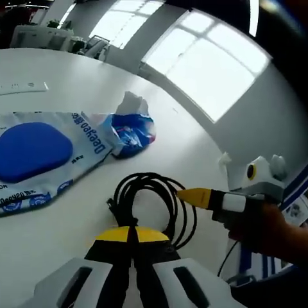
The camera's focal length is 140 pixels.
Looking at this photo, is the white table at (36, 244) or the blue tissue pack at (130, 133) farther from where the picture was taken? -> The blue tissue pack.
distance the blue tissue pack at (130, 133) and point (166, 73) -> 242.8 cm.
Is point (170, 234) nearer to the camera than point (49, 240), or the other way round? -> Point (49, 240).
Please tell me the depth of point (83, 87) as seen from the camera. -> 30.9 cm.
